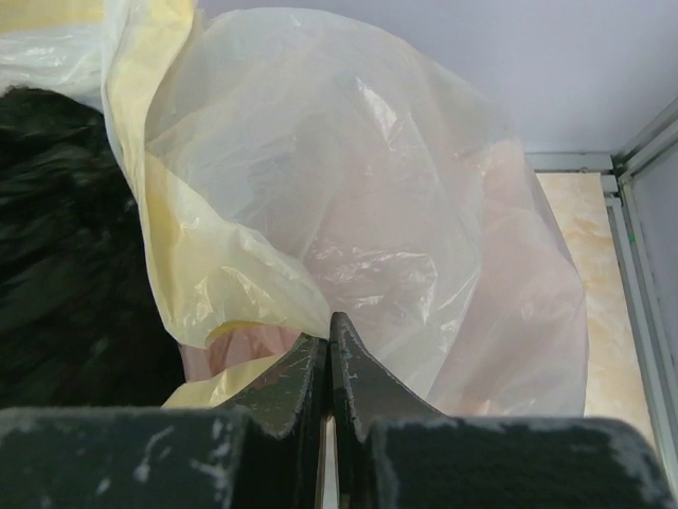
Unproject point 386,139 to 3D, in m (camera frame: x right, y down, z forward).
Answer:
(0.024, -0.058, 0.232)

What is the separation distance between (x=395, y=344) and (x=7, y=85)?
0.225m

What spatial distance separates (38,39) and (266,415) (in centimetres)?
24.5

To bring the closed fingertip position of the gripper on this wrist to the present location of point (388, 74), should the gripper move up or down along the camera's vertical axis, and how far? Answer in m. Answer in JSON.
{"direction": "up", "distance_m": 0.114}

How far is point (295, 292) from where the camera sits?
12.5 centimetres

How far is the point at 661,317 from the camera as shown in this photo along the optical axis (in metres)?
0.505

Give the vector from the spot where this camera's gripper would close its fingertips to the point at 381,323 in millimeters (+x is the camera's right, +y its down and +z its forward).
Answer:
(22, 10, 56)

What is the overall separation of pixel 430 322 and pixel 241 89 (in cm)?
13.7

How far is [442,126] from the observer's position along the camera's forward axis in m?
0.245

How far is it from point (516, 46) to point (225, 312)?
0.375m

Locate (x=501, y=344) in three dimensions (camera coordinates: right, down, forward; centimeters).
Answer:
(8.0, 4.4, 22.4)

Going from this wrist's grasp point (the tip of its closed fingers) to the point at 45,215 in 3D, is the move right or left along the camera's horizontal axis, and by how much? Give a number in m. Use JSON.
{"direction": "left", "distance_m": 0.131}

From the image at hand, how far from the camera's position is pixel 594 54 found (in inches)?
15.78

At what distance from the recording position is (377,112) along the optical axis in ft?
0.760

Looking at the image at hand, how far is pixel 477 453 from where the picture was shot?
0.031 meters

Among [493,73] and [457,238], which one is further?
[493,73]

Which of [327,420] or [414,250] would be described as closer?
[327,420]

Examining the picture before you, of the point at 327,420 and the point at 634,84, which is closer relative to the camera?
the point at 327,420

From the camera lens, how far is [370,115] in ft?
0.757

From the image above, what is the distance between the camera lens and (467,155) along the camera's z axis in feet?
0.816

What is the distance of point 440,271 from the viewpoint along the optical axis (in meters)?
0.219

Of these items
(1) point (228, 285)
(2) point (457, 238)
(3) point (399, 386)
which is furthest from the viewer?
(2) point (457, 238)

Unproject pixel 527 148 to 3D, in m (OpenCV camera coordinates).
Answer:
(0.223, -0.125, 0.541)

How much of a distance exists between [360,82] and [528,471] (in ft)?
0.737

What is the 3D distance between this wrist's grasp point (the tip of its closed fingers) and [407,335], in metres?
0.066

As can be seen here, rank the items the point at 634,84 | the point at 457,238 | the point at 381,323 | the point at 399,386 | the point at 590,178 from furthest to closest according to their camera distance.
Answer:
the point at 590,178 > the point at 634,84 > the point at 457,238 > the point at 381,323 > the point at 399,386
